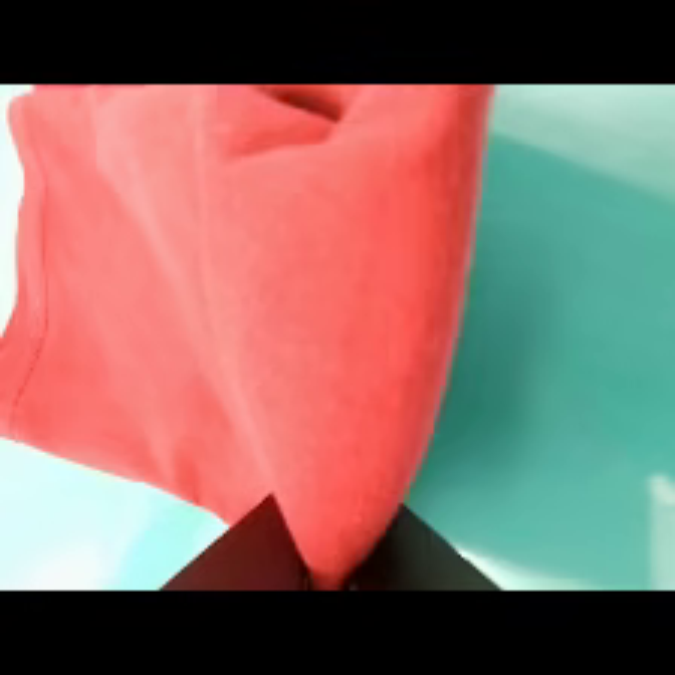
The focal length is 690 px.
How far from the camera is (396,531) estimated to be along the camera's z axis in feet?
0.419

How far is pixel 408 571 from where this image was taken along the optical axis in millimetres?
112

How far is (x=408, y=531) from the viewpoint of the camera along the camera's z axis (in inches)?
5.03
